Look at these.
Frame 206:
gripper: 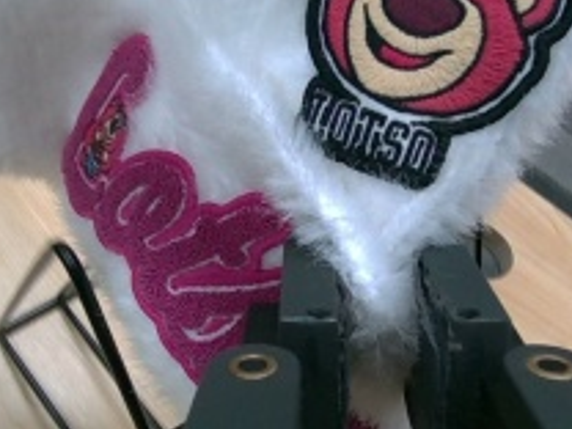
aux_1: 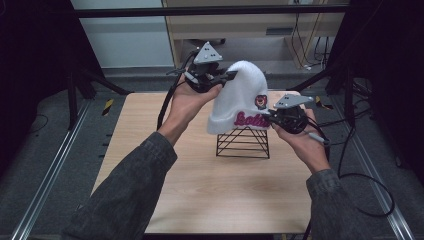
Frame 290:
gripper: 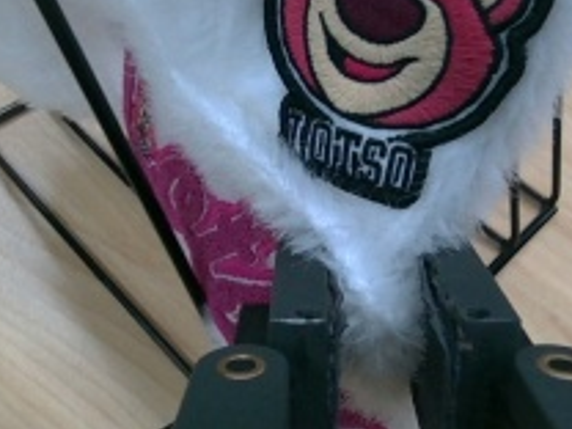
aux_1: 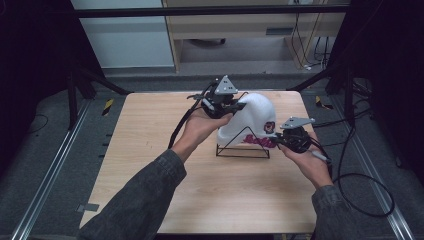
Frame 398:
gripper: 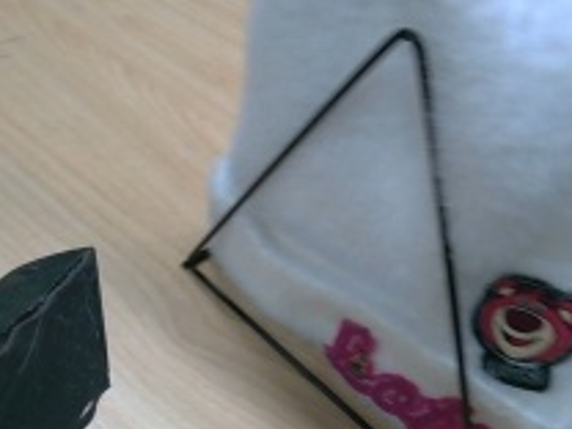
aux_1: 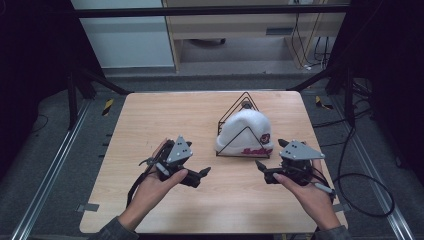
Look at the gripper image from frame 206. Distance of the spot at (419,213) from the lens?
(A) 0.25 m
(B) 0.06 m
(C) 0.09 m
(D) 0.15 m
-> C
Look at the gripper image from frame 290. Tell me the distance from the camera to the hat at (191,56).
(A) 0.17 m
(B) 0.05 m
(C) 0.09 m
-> C
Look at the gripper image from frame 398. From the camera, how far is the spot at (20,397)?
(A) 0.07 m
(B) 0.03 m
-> A
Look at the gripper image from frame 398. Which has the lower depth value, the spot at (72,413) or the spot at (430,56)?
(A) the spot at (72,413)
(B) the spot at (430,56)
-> A
